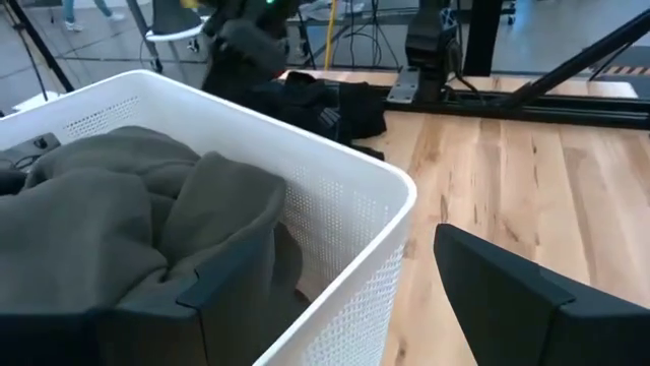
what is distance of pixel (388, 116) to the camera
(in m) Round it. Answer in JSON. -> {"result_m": 0.66}
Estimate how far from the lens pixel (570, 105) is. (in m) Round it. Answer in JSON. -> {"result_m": 0.59}
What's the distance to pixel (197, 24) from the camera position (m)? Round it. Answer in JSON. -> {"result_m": 1.75}
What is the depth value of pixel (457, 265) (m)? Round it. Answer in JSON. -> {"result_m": 0.09}
